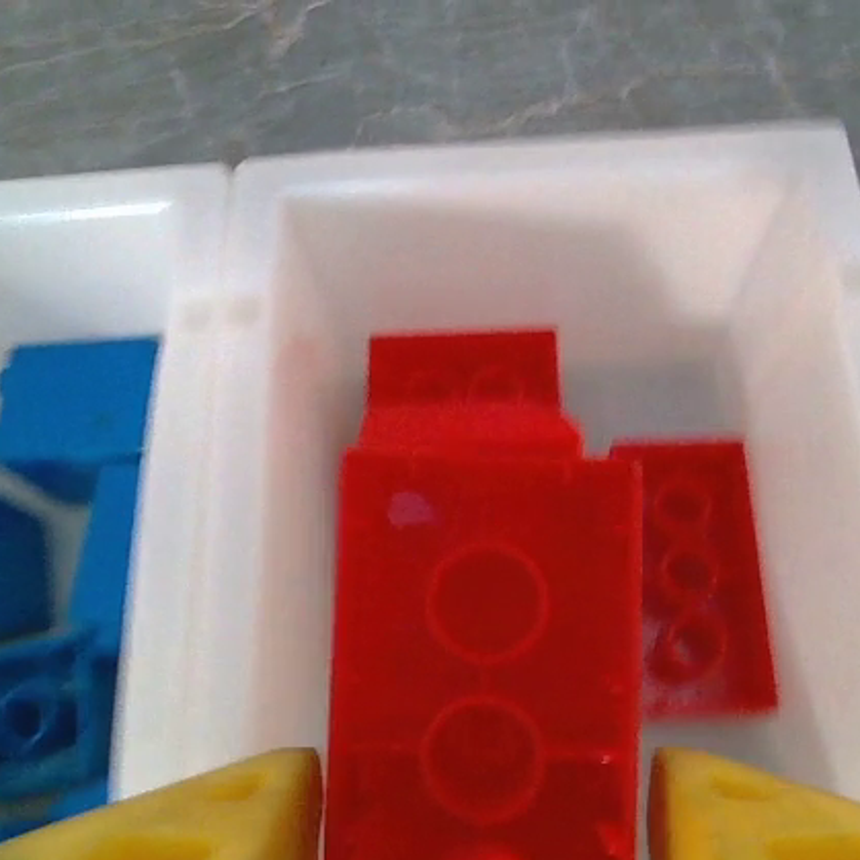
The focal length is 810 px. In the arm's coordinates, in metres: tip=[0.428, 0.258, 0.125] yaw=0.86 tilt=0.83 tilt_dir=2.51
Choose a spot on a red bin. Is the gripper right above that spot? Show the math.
Red bin: pixel (828, 370)
Going straight down, the gripper lands at: (489, 787)
Error right in the image ≈ 0.059 m
Error up in the image ≈ 0.071 m
Image right, in the arm's axes = (cos(yaw), sin(yaw)) = (cos(0.86), sin(0.86)) = (0.652, 0.758)
Image up, in the arm's axes = (-sin(yaw), cos(yaw)) = (-0.758, 0.652)
Move = error right × image right + error up × image up = 0.059 × (0.652, 0.758) + 0.071 × (-0.758, 0.652) = (-0.015, 0.091) m
New position = tip + move = (0.428, 0.258) + (-0.015, 0.091) = (0.413, 0.349) m
Distance to move = √((-0.015)² + 0.091²) = 0.092 m
Lined up (within 0.02 m)? 0.092 ≥ 0.02, so no
